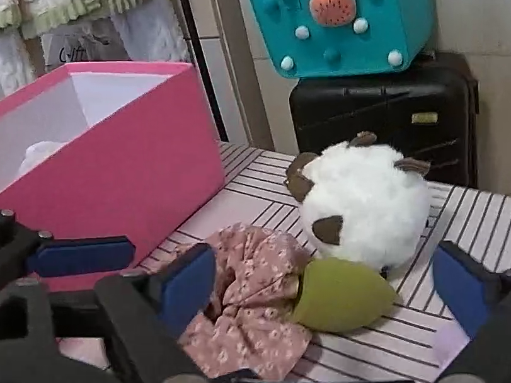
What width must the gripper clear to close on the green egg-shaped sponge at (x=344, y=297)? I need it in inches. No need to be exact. 2 inches
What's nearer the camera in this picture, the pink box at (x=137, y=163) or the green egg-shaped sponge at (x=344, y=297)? the green egg-shaped sponge
